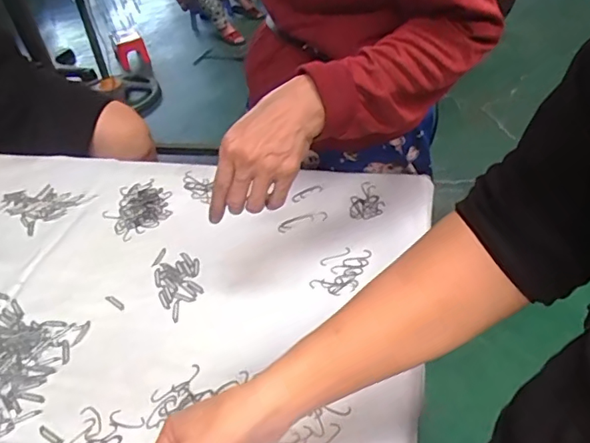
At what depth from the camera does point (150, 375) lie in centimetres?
53.5

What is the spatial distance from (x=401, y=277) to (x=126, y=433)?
0.311m

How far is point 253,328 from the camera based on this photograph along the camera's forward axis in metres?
0.564

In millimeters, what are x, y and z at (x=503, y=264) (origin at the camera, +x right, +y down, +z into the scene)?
(143, 29, 358)

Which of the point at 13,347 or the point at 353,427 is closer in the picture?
the point at 353,427

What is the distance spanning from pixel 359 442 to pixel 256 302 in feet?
0.650

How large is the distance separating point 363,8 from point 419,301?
1.328ft

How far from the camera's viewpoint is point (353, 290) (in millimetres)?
589

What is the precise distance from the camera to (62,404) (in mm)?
524

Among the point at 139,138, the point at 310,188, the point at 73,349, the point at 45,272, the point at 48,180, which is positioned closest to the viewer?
the point at 73,349

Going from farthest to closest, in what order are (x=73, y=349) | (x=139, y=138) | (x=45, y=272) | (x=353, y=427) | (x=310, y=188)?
1. (x=139, y=138)
2. (x=310, y=188)
3. (x=45, y=272)
4. (x=73, y=349)
5. (x=353, y=427)

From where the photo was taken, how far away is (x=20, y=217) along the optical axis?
0.767 m

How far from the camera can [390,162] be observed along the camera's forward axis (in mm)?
731

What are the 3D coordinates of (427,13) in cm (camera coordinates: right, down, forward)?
(12.7, -19.9, 49.8)

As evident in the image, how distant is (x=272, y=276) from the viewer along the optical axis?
620 mm

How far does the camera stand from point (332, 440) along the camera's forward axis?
0.462m

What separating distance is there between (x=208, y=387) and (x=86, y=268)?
0.262 metres

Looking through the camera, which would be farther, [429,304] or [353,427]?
[353,427]

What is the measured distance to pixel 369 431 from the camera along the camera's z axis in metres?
0.463

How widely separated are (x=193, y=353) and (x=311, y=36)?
1.293 ft

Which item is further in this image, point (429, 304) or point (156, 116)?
point (156, 116)

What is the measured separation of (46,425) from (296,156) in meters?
0.354

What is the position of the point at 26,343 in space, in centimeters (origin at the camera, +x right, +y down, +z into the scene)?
(-29.7, 13.5, 58.4)
